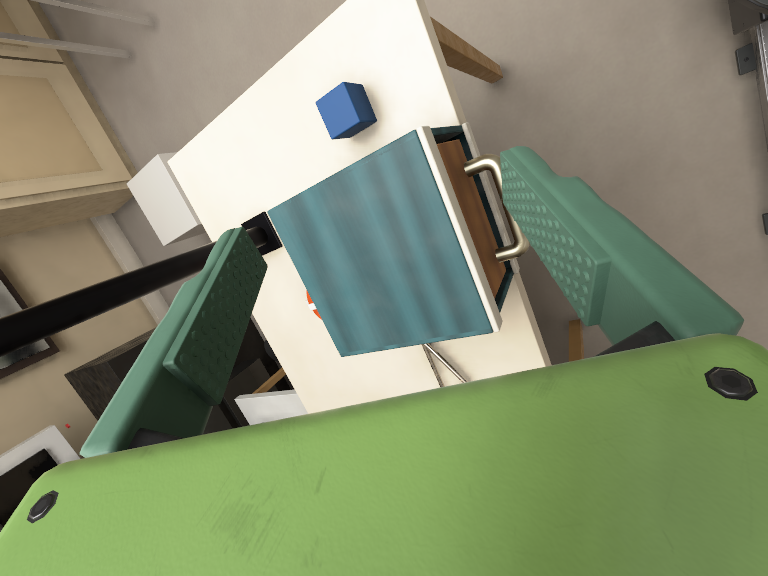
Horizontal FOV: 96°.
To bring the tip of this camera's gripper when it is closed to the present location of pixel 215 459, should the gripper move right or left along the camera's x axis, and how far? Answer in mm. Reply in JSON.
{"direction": "left", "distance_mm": 20}

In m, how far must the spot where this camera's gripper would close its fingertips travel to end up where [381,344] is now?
0.280

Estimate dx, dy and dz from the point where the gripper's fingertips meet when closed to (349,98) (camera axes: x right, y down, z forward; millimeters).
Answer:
(-38, -202, 284)

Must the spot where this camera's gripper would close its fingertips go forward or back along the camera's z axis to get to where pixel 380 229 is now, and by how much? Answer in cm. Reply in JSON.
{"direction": "forward", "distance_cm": 20.2}

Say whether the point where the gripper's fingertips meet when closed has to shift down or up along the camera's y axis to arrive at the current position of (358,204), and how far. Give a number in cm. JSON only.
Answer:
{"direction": "up", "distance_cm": 5.2}

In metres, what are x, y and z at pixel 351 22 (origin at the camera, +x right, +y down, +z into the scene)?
(-0.041, -0.334, 0.438)

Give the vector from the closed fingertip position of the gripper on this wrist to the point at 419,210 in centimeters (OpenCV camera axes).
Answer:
(3.7, -4.1, 17.6)

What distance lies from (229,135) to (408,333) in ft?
1.553

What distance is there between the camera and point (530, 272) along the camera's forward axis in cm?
124.1

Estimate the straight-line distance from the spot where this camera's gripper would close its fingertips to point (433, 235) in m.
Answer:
0.188

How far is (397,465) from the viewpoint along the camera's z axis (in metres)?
0.043

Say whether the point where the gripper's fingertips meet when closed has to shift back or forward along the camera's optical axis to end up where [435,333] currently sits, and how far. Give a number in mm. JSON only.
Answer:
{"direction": "forward", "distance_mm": 224}

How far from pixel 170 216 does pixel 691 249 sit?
1.875 m

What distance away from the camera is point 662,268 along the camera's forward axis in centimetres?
6.9

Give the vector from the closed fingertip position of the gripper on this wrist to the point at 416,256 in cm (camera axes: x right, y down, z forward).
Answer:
(3.6, -0.1, 19.6)

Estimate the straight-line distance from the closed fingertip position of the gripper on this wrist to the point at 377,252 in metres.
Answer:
0.214

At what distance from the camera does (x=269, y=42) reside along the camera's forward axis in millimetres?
1316

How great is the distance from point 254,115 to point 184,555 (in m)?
0.625

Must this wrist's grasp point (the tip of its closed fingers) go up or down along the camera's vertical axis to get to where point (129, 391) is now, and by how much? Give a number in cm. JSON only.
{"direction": "down", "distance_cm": 5.5}

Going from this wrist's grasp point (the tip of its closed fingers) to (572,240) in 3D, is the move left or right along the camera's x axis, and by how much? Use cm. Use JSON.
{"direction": "right", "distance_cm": 5.0}
